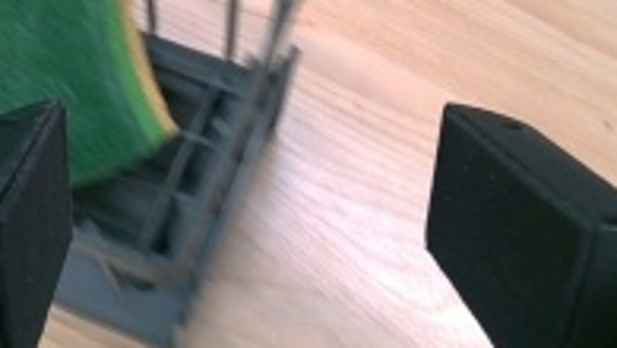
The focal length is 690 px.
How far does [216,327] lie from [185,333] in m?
0.011

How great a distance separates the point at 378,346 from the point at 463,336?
0.095ft

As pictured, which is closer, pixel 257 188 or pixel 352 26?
pixel 257 188

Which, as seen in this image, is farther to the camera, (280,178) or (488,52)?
(488,52)

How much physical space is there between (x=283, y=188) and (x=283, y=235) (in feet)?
0.059

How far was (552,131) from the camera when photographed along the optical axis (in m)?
0.280

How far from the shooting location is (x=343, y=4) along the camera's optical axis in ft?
0.957

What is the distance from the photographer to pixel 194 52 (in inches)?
9.19

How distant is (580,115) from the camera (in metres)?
0.285

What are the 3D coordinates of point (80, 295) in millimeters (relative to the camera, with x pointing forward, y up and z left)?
(218, -40, 74)

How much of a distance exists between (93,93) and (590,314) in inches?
4.77

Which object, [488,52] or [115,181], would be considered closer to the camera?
[115,181]

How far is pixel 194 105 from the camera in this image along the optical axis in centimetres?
22.6

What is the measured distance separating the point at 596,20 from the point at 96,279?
22.9 centimetres

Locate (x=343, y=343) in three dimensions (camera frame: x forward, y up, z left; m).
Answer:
(0.236, -0.056, -0.010)

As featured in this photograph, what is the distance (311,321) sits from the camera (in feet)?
0.779

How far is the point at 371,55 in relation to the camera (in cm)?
28.3

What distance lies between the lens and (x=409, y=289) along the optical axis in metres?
0.247

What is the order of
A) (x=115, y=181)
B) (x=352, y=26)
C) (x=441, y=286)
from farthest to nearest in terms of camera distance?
(x=352, y=26)
(x=441, y=286)
(x=115, y=181)

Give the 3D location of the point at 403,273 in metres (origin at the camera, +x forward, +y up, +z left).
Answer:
(0.248, -0.034, -0.031)

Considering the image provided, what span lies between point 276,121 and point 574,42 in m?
0.131

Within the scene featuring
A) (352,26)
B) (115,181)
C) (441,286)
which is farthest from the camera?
(352,26)

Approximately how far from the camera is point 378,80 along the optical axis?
0.279 m
